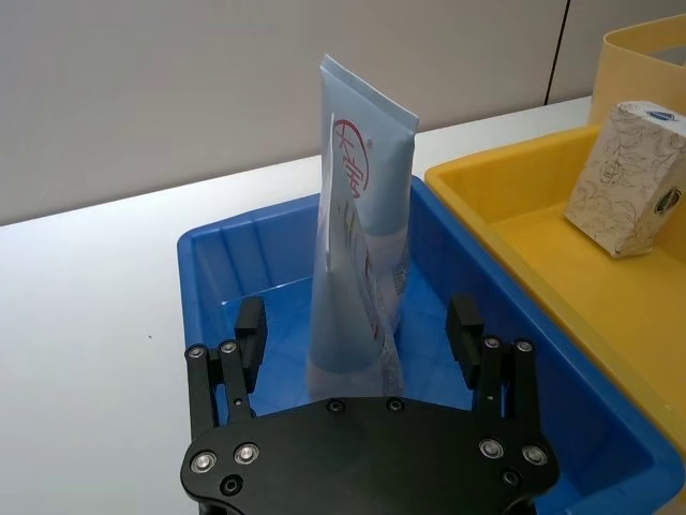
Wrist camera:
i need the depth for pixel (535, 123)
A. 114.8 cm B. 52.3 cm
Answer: B. 52.3 cm
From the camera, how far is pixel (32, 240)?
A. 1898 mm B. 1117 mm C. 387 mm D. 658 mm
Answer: C. 387 mm
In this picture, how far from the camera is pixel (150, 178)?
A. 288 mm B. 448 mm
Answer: B. 448 mm
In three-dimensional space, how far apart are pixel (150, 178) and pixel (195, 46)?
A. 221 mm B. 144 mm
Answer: B. 144 mm
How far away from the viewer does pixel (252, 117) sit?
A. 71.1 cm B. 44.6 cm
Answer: B. 44.6 cm
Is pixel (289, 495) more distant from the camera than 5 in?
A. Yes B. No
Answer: B. No
